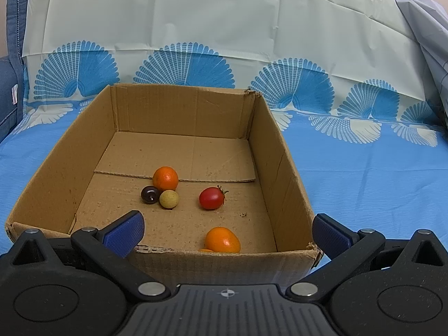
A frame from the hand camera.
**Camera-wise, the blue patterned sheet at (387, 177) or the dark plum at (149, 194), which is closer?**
dark plum

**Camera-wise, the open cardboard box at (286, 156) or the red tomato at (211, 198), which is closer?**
open cardboard box

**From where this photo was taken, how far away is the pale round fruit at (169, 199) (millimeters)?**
342

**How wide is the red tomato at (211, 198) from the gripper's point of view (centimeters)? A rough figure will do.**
4

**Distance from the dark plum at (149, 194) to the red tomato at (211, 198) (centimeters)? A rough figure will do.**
9

